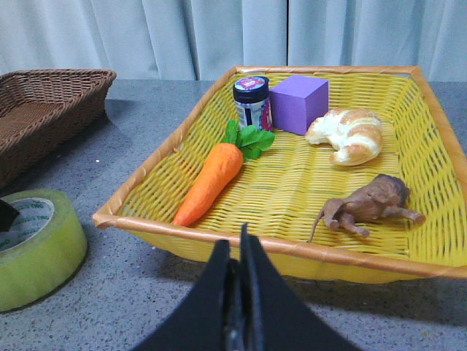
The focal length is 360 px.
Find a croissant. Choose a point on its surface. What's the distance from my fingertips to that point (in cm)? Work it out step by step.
Where the fingertips would meet: at (240, 265), depth ≈ 11.7 cm
Croissant: at (346, 131), depth ≈ 43.8 cm
Forward = object depth − fingertip depth = 43.8 − 11.7 = 32.1 cm
Right of the fingertips ≈ 13.8 cm
Down from the fingertips ≈ -7.4 cm
Straight-line distance = √(forward² + right² + down²) = √(32.1² + 13.8² + (-7.4)²) = 35.7 cm
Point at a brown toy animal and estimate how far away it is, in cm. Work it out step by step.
Position in the image: (373, 200)
Edges: (315, 221), (408, 196)
Apparent size = √((408 − 315)² + (221 − 196)²) = 96 px
True size ≈ 9.2 cm
Depth = focal length × true size ÷ apparent size = 360 × 9.2 ÷ 96 = 34.5 cm
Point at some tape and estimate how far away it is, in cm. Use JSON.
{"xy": [33, 245], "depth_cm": 30.5}
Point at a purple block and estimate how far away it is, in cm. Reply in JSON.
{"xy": [298, 103], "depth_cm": 48.4}
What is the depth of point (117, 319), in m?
0.294
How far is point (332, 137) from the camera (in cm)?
45.9
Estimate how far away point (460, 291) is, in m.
0.292
